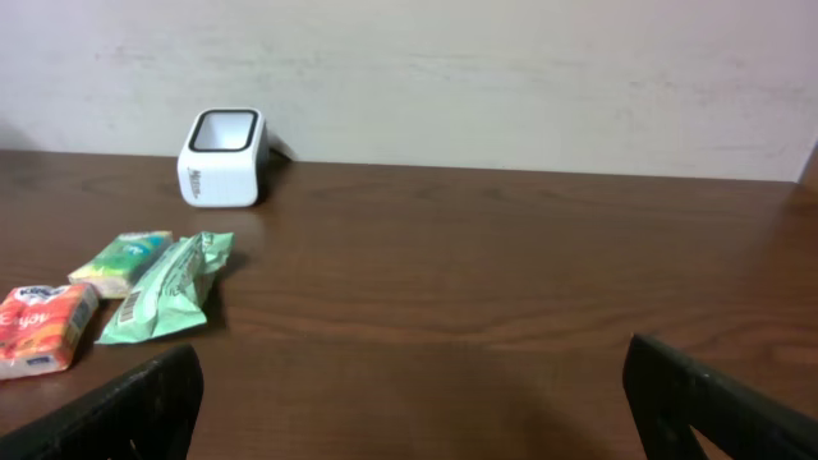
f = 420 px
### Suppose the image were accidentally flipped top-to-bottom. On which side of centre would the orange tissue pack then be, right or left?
Left

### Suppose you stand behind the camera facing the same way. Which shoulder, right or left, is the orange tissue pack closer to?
Left

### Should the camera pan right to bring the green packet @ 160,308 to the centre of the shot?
No

